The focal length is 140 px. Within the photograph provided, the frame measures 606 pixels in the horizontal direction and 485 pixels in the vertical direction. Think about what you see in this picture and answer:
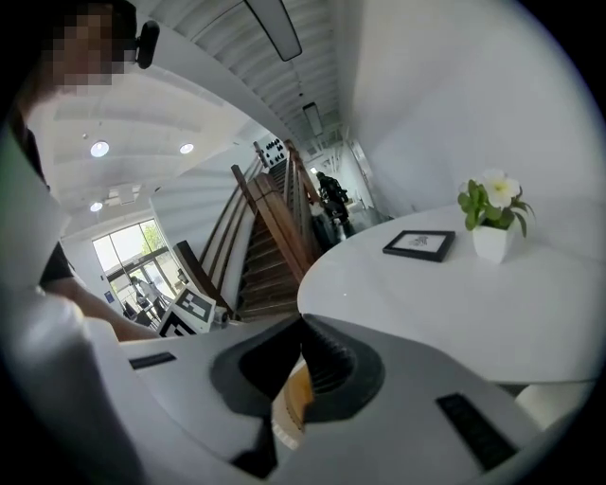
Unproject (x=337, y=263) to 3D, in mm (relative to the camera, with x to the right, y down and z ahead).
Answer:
(103, 63, 444)

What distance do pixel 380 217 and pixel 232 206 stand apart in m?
3.18

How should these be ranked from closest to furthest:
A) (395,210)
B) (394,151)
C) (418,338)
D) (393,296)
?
1. (418,338)
2. (393,296)
3. (394,151)
4. (395,210)

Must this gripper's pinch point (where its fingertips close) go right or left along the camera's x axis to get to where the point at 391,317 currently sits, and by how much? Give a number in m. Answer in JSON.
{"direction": "right", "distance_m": 0.141}

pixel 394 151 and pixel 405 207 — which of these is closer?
pixel 394 151

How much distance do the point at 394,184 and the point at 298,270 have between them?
1.83 meters

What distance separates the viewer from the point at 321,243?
235.5cm

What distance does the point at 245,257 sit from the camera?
92.77 inches

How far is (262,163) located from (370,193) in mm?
3663

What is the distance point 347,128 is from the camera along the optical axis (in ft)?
8.11

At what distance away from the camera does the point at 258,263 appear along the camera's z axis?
2.21 meters

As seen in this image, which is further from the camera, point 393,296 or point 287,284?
point 287,284

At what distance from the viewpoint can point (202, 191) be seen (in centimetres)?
203.1

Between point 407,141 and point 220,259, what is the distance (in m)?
2.65

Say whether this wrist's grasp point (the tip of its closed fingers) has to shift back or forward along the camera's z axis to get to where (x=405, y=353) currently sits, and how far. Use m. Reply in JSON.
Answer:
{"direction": "back", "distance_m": 0.059}

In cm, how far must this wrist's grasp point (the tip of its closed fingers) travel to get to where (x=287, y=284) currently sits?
168.8

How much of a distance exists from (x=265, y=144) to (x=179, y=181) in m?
4.09

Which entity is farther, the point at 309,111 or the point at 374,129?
the point at 309,111

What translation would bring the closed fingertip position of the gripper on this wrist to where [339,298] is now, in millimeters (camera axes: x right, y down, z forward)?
(81, 66, 185)

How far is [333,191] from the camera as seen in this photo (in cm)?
325.1

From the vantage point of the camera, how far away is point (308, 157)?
4.06m

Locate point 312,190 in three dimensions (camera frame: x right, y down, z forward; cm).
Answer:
(15.5, -107.8, 278.5)

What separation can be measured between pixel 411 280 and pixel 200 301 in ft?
1.21

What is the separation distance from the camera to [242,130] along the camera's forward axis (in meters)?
3.64

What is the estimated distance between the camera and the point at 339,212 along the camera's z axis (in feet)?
11.01

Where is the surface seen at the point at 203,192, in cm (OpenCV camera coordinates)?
(-174.1, -87.3, 204.7)

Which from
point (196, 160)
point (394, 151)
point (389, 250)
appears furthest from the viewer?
point (196, 160)
